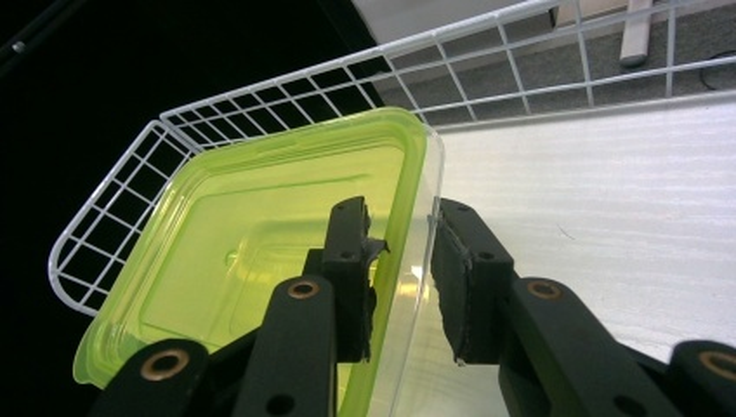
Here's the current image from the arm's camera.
Q1. What's the depth of the spot at pixel [681, 303] in this frame? I need it in inches.
A1. 4.1 inches.

Q2. checking depth order, the spot at pixel [476, 318] or the spot at pixel [729, 115] nearer the camera?
A2. The spot at pixel [476, 318].

Q3. Say the depth of the spot at pixel [497, 193]. I need it in inches.
A3. 6.0 inches.

Q4. Tell me the distance from the camera to the spot at pixel [657, 117]. I need it in inches.
A4. 5.4 inches.

Q5. What's the camera's distance to the spot at pixel [290, 58]? I need it in inches.
A5. 53.2 inches.

Q6. Range to the spot at pixel [56, 344]? I need it in inches.
A6. 38.7 inches.

Q7. If you measured straight from the spot at pixel [476, 318] to the spot at pixel [681, 303] with a ruler, what would you get? I need it in inches.
A7. 2.8 inches.

